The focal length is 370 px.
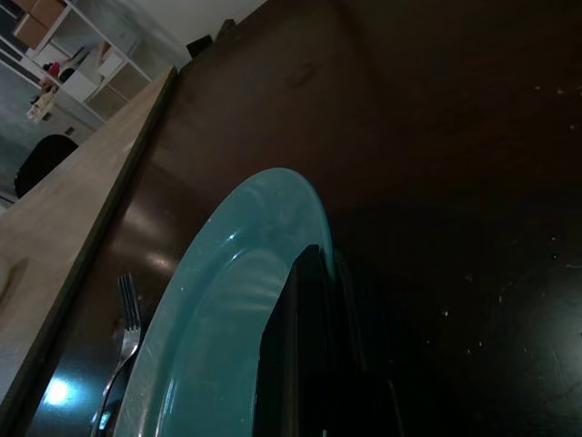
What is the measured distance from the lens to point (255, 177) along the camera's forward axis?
174 millimetres

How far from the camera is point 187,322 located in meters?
0.223

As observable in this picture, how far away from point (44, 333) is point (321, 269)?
0.470 meters

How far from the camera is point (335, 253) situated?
0.095 m

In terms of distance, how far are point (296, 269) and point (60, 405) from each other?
14.55 inches

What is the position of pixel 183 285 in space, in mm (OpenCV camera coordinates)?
(-66, 45, 229)

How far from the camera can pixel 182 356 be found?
0.214m

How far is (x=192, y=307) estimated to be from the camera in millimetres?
225

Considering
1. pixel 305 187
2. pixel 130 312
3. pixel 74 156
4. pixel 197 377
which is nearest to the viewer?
pixel 305 187

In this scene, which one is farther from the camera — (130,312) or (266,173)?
(130,312)

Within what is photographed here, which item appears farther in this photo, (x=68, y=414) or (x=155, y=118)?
(x=155, y=118)

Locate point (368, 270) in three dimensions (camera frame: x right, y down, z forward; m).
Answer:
(0.019, 0.014, 0.087)

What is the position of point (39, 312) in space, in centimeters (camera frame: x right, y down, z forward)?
(-31.1, 12.4, 45.6)

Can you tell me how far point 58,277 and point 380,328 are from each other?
1.723 feet

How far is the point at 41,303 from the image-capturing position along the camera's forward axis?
1.538ft

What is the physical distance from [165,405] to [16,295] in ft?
1.617

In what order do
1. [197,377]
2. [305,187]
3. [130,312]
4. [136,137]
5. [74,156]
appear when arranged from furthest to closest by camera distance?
[74,156]
[136,137]
[130,312]
[197,377]
[305,187]

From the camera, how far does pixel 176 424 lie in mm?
191

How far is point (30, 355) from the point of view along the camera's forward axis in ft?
1.367

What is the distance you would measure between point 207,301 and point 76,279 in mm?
338

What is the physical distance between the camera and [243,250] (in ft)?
0.680

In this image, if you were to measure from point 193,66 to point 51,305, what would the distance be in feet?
1.524
